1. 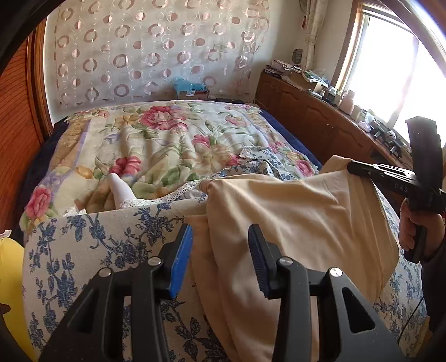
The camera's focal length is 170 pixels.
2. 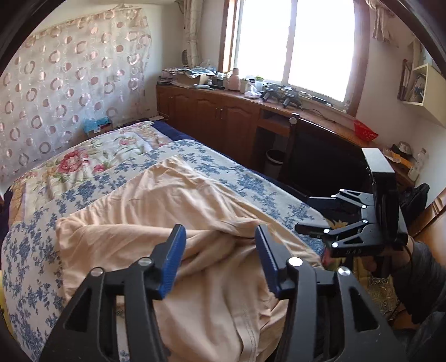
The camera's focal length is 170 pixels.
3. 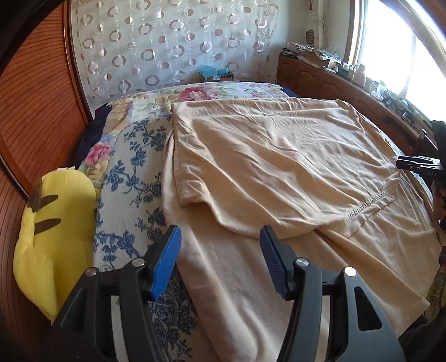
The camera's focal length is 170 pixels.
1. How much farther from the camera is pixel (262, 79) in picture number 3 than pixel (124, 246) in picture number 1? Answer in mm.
1703
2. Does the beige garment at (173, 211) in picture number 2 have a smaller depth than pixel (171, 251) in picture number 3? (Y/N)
N
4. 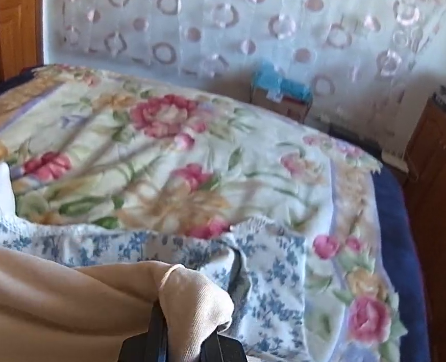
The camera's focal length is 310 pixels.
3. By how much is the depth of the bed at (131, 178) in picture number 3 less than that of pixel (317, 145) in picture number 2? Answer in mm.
428
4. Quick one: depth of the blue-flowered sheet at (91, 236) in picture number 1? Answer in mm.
129
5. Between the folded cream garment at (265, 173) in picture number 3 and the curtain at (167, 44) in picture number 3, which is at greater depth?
curtain
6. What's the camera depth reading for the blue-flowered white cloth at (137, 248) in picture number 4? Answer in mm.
501
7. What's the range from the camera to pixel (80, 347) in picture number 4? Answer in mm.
106
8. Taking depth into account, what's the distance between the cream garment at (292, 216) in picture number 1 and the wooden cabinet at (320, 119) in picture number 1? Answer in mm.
1448
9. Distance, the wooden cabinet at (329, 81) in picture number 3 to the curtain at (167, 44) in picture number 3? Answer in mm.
1642
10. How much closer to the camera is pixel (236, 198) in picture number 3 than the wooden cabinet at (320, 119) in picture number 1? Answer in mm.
1057
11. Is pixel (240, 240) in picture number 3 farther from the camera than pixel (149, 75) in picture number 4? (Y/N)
N
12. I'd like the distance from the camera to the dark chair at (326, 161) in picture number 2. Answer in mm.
621
